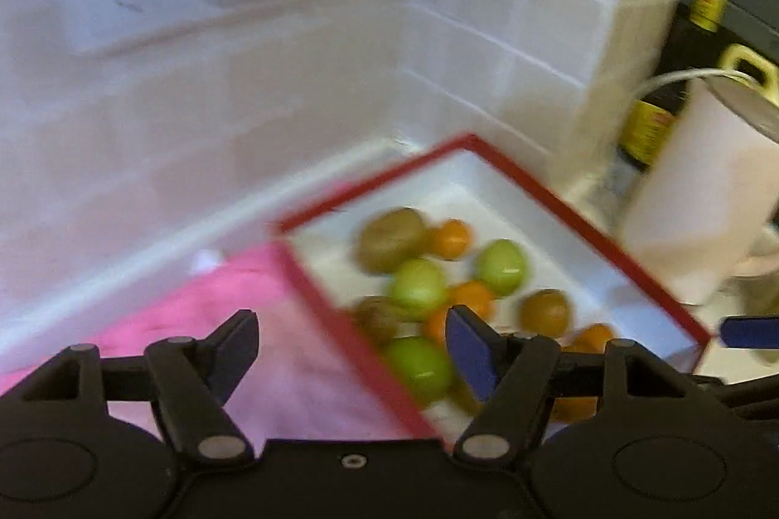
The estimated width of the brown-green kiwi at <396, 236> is 1.7 in.
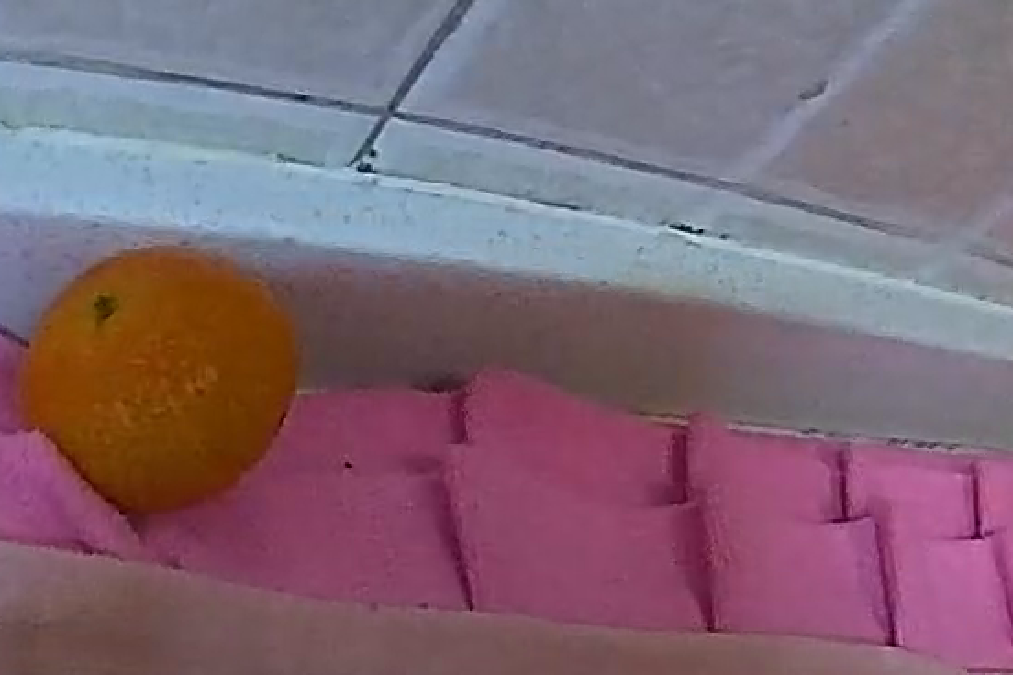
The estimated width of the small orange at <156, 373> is 1.5 in.
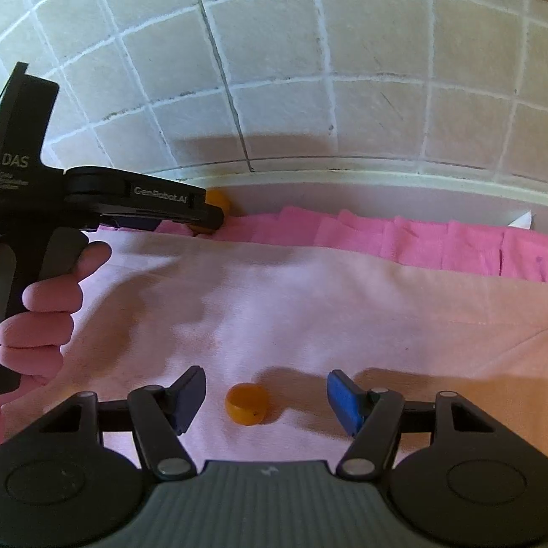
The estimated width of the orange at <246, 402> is 1.0 in.
